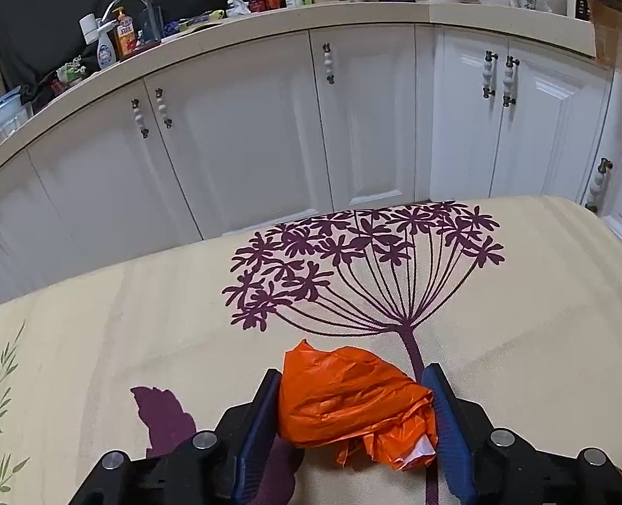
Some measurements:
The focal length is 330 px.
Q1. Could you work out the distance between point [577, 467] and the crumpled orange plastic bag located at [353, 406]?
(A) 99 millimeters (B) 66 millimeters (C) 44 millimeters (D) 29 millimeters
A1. (B) 66 millimeters

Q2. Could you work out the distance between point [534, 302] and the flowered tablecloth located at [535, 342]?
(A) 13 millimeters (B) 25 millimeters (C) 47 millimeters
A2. (B) 25 millimeters

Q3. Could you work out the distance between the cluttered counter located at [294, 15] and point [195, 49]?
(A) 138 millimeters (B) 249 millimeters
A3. (B) 249 millimeters

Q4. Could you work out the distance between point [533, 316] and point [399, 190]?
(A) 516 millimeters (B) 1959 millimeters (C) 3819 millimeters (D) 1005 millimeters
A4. (D) 1005 millimeters

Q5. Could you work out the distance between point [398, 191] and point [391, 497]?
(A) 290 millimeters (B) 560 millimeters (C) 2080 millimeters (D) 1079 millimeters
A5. (D) 1079 millimeters

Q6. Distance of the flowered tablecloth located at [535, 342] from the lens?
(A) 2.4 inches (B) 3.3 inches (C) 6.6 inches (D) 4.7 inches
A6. (D) 4.7 inches

